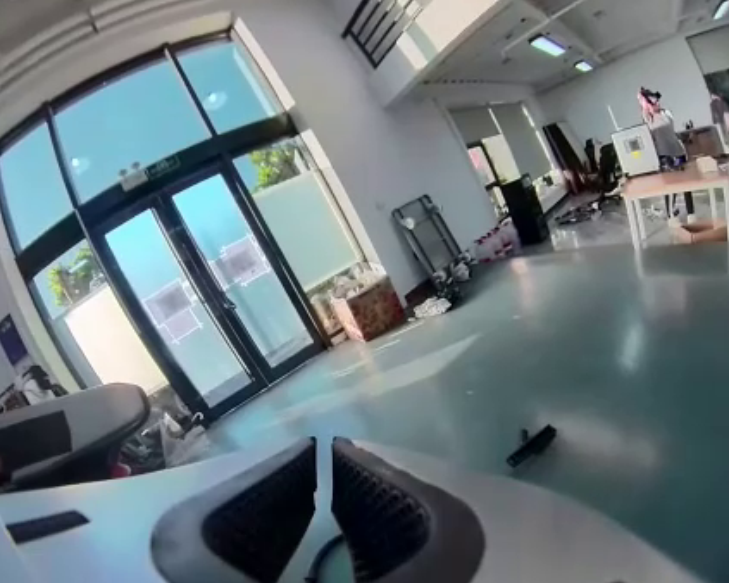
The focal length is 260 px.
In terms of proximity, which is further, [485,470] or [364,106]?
[364,106]

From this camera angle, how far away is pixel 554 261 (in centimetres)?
232.6

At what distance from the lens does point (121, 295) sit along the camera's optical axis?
1.876m

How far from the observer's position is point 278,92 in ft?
8.412

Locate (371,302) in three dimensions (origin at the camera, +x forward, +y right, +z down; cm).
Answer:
(263.4, 7.1, 11.3)

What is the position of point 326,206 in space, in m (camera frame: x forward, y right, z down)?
(2.954, -0.426, -1.001)

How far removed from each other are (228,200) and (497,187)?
4275 millimetres

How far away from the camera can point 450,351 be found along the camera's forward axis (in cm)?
178.4

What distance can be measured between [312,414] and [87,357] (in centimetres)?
242.6

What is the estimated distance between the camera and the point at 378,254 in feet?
9.511

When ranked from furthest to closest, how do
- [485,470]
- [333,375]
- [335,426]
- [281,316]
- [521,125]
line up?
1. [521,125]
2. [281,316]
3. [333,375]
4. [335,426]
5. [485,470]

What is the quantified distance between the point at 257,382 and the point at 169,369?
93.1cm

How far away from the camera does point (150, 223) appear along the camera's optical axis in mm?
2045

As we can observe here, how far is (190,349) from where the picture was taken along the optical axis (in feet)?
7.250

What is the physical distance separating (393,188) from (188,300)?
2574 mm

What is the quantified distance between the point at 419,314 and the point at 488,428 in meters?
1.590

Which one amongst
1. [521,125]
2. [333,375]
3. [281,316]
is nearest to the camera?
[333,375]

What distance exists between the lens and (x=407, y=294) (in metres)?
3.060

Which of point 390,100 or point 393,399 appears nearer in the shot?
point 393,399

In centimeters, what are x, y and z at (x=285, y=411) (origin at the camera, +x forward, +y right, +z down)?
(195.2, -64.5, 99.8)

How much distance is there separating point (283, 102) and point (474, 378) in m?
3.330

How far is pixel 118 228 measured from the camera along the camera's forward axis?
188.1 centimetres

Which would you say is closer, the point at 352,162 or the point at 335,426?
the point at 335,426
